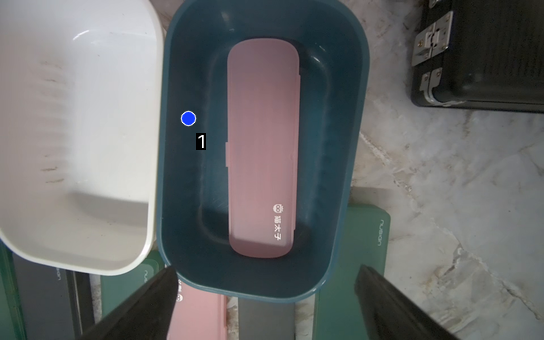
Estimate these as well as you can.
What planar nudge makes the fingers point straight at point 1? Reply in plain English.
Aiming the tool tip at point 1 without moving forward requires 3.2 inches left and 1.8 inches up.
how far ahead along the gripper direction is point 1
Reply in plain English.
In the pointing direction, the distance still to close between the jaws and point 1 is 5.1 inches.
